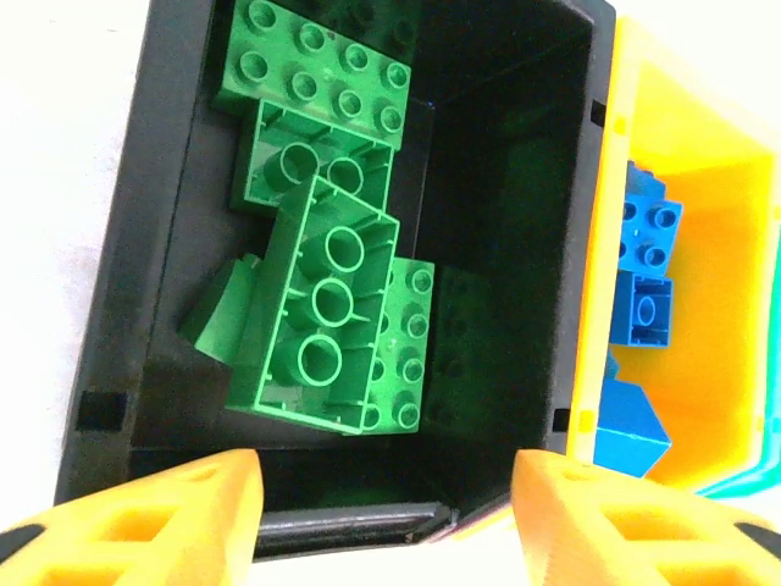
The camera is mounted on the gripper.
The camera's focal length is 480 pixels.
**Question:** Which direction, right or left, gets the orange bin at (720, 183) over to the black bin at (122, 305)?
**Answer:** left

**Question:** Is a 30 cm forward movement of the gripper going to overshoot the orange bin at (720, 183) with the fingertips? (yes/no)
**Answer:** yes

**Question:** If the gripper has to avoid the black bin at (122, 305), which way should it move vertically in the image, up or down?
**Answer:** down

